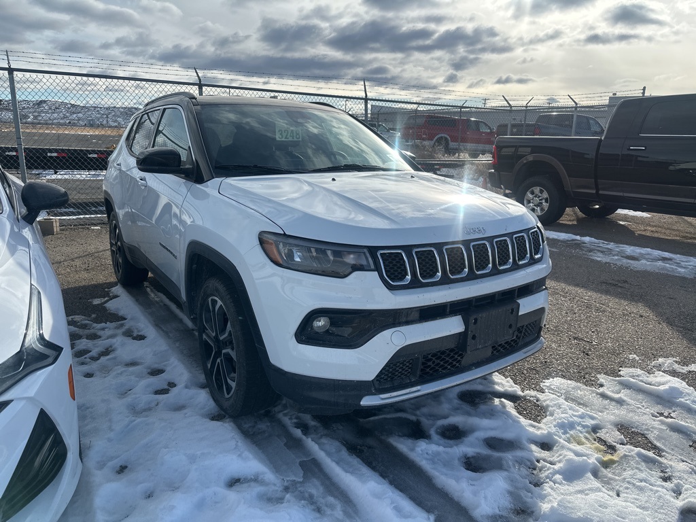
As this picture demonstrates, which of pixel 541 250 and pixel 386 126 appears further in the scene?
pixel 386 126

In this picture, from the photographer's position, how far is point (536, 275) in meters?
2.84

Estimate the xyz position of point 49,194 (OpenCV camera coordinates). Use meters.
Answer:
(-1.77, -0.40, 3.06)

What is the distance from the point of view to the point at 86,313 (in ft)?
14.9

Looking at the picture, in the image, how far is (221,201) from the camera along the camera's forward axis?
9.15ft

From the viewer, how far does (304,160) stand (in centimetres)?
344

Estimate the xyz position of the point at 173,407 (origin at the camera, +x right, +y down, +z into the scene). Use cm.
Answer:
(-101, 85, 299)

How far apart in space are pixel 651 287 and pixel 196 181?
4.74m

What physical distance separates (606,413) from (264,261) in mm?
2172

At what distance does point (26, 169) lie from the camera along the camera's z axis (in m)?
8.83

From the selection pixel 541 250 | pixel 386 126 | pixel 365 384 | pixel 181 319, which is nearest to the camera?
pixel 365 384

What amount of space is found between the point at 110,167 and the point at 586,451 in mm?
4804

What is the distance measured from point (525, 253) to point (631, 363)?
154 centimetres

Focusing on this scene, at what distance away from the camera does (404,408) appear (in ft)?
10.00

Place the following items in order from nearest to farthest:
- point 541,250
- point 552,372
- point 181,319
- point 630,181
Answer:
point 541,250, point 552,372, point 181,319, point 630,181

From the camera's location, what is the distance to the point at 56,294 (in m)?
2.35

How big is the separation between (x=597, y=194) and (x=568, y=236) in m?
0.81

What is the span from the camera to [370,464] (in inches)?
99.0

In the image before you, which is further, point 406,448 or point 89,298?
point 89,298

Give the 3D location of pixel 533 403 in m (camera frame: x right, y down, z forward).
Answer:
(1.11, 0.86, 3.11)

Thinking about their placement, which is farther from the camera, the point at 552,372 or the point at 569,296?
the point at 569,296

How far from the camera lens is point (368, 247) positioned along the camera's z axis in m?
2.28

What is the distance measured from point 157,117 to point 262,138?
4.29ft
